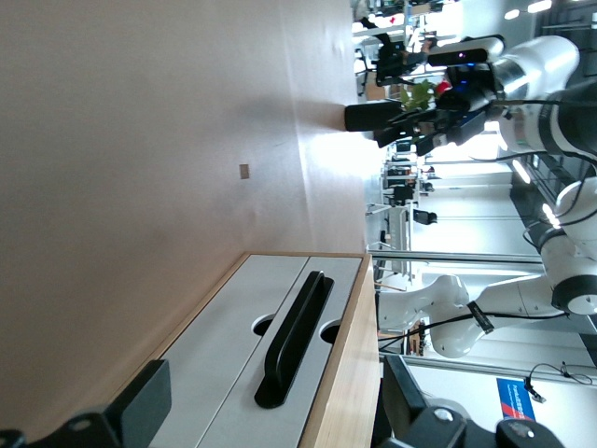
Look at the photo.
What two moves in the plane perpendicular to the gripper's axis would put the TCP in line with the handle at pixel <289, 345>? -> Left: 2 mm, then down: 72 mm.
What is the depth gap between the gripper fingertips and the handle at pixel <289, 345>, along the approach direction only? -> Approx. 191 mm.
